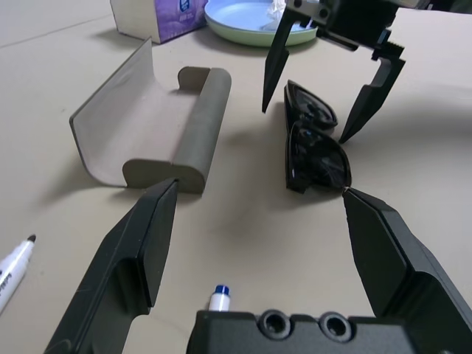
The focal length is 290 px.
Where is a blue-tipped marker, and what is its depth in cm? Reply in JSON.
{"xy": [219, 295], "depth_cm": 15.5}
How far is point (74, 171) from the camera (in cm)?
22.7
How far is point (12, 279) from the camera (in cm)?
15.6
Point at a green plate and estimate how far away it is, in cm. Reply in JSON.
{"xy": [251, 33], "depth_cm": 38.7}
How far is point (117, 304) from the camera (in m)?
0.08
